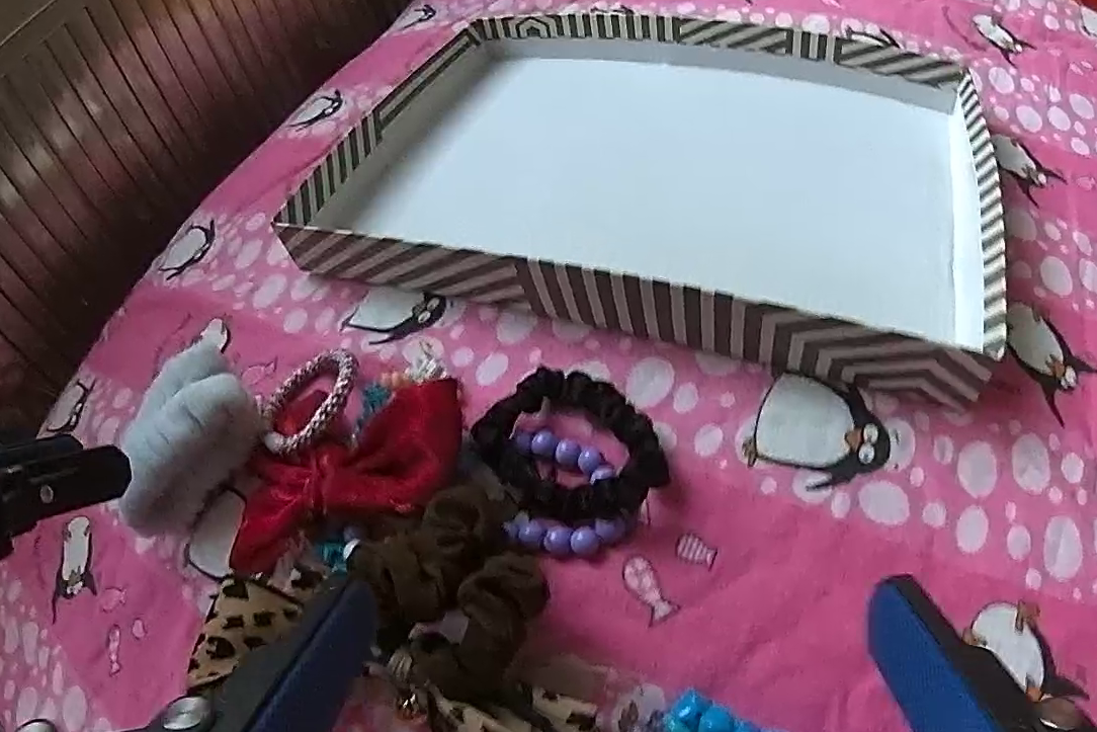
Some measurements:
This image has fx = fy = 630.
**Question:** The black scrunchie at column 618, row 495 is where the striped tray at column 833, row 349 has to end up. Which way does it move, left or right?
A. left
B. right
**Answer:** A

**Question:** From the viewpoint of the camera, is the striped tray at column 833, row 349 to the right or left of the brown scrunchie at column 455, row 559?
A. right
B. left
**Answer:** A

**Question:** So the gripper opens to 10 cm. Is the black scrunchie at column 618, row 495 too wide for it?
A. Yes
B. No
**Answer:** B

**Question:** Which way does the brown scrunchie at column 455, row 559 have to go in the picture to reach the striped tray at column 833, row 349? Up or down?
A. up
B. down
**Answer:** A

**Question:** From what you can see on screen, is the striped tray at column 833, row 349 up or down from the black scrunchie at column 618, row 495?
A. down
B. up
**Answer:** B

